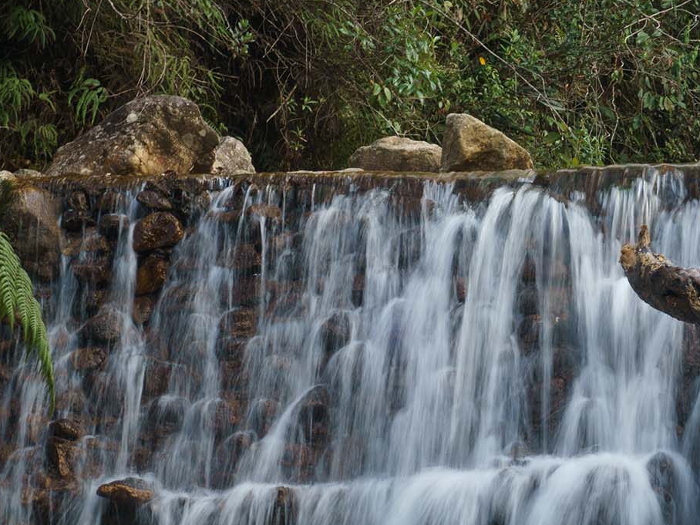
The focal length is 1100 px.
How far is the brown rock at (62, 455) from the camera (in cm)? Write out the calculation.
Edges: (62, 439), (62, 479)
Actual span ≈ 22.9 cm
Span in the image = 479 - 439 = 40 px
Depth = focal length · actual span / span in the image = 1100 · 22.9 / 40 = 629.8 cm
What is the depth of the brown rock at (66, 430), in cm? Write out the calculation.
Edges: (49, 425), (84, 433)
Actual span ≈ 20.4 cm
Span in the image = √((84 - 49)² + (433 - 425)²) = 36 px
Depth = focal length · actual span / span in the image = 1100 · 20.4 / 36 = 623.3 cm
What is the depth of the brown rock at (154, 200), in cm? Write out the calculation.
Edges: (136, 197), (172, 206)
Actual span ≈ 24.1 cm
Span in the image = √((172 - 136)² + (206 - 197)²) = 37 px
Depth = focal length · actual span / span in the image = 1100 · 24.1 / 37 = 716.5 cm
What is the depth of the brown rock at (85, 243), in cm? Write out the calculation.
Edges: (61, 250), (110, 244)
Actual span ≈ 30.8 cm
Span in the image = √((110 - 61)² + (250 - 244)²) = 49 px
Depth = focal length · actual span / span in the image = 1100 · 30.8 / 49 = 691.4 cm
